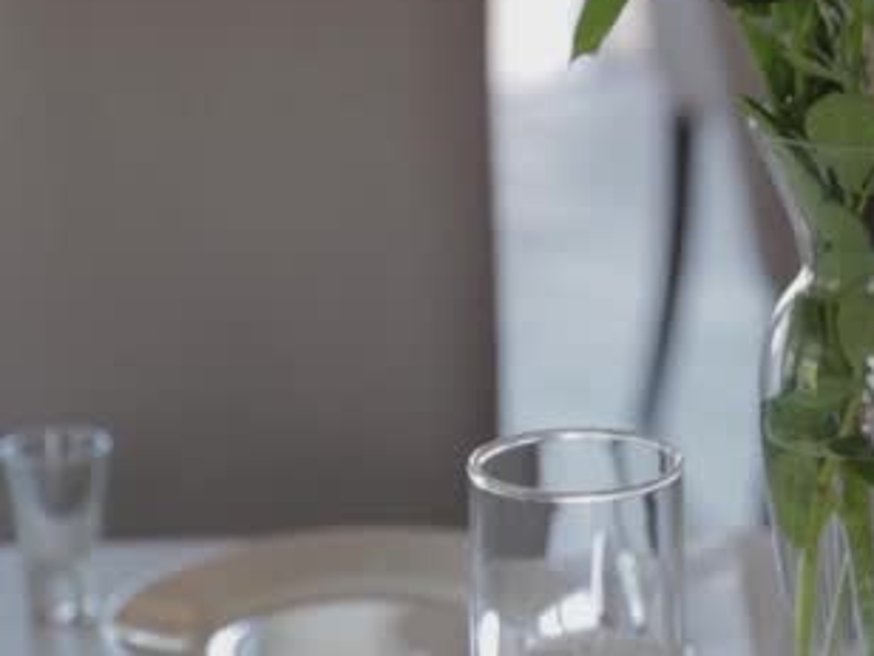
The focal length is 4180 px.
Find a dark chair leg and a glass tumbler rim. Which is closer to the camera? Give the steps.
Dark chair leg: pixel (671, 271), depth ≈ 371.1 cm
Glass tumbler rim: pixel (571, 498), depth ≈ 152.1 cm
Depths: 152.1 < 371.1
Closer: glass tumbler rim
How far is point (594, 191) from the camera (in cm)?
480.5
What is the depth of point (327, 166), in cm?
229.5
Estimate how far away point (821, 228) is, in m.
1.51
